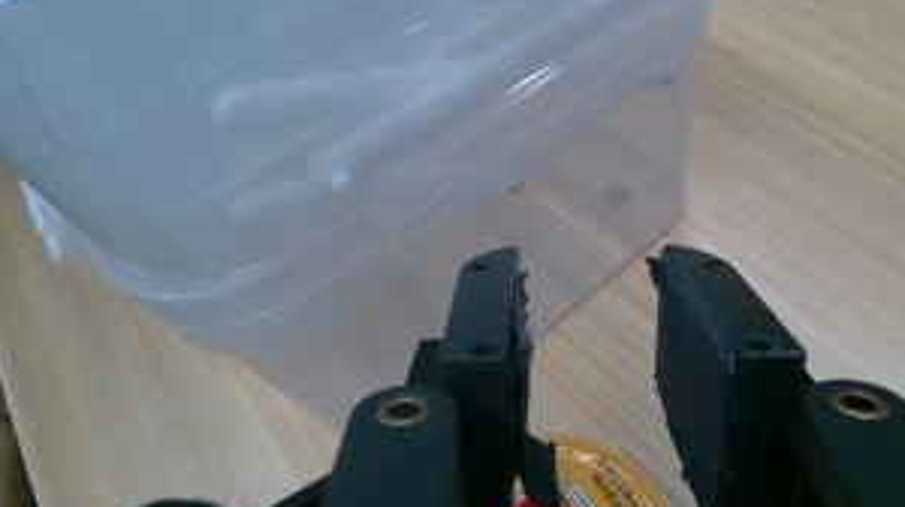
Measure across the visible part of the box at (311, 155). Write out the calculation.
Real span ≈ 19.5 cm
Edge pixels: (1, 155), (683, 155)
Apparent span = 683 - 1 = 682 px
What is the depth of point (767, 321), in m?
0.08
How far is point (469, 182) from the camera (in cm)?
16.7
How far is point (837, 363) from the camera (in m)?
0.23
